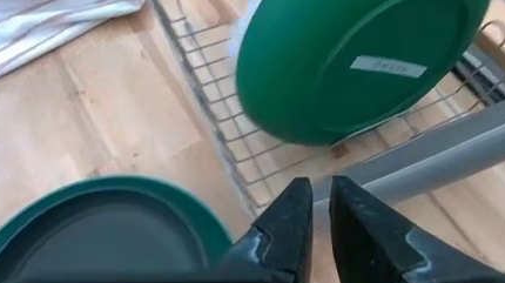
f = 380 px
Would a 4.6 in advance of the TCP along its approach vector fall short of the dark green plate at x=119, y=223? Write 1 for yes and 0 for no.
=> 1
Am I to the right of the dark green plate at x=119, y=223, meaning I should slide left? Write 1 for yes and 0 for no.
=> 1
